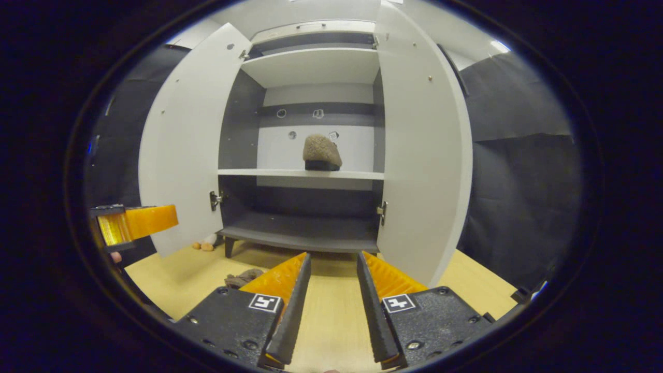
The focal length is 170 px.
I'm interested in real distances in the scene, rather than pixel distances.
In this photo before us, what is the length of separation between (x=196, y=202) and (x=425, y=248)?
490 millimetres

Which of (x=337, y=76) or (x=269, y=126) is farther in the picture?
(x=269, y=126)

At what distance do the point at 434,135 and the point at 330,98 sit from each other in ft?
1.94

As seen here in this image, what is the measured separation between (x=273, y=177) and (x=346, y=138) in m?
0.35

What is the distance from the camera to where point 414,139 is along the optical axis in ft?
0.68

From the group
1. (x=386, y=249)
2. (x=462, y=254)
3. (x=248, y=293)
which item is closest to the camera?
(x=248, y=293)

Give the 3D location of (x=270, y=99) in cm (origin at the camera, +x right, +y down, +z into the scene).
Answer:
(-28.3, -47.3, 61.1)

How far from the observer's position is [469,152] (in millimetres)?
106

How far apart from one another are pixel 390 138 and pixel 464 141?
22.3 centimetres

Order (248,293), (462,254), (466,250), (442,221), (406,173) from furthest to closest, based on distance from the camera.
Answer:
(466,250) → (462,254) → (406,173) → (442,221) → (248,293)

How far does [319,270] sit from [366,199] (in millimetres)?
351

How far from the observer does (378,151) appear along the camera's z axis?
0.53m

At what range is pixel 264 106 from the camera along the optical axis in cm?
61.8

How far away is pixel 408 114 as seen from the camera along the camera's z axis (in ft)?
0.70

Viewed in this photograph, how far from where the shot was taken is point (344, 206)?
2.147ft

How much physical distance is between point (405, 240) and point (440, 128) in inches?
7.22

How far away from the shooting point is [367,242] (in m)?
0.41

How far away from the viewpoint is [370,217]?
2.005ft

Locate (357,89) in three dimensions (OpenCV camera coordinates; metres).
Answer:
(0.106, -0.485, 0.578)

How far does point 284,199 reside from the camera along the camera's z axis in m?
0.67

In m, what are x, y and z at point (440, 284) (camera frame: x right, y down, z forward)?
(0.335, 0.329, 0.353)

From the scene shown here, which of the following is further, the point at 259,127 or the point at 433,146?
the point at 259,127

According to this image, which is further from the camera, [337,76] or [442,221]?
[337,76]
